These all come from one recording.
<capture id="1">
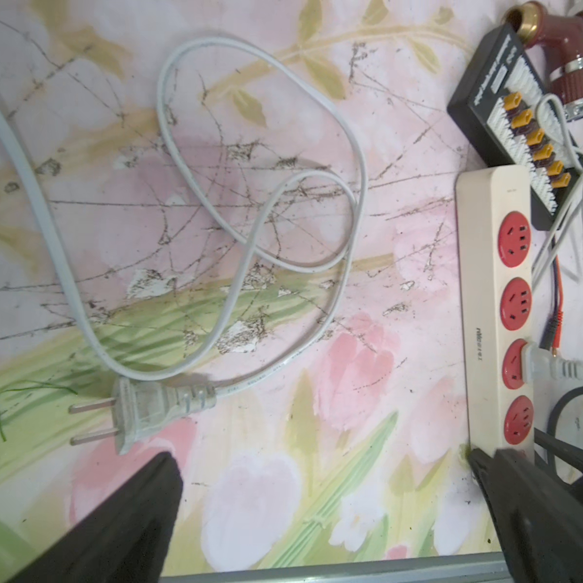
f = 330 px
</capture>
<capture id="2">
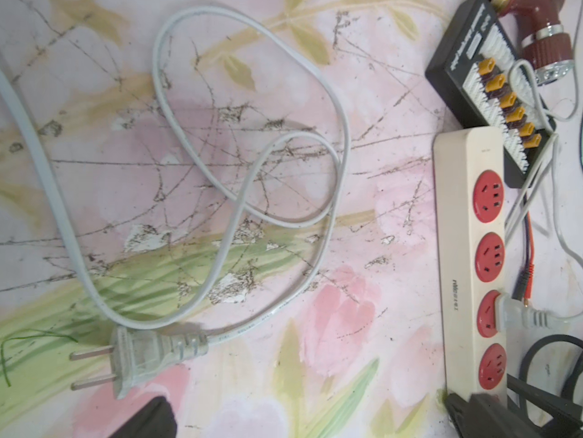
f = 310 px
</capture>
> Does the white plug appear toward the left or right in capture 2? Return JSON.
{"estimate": "left"}
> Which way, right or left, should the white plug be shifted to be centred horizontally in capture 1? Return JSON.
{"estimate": "right"}
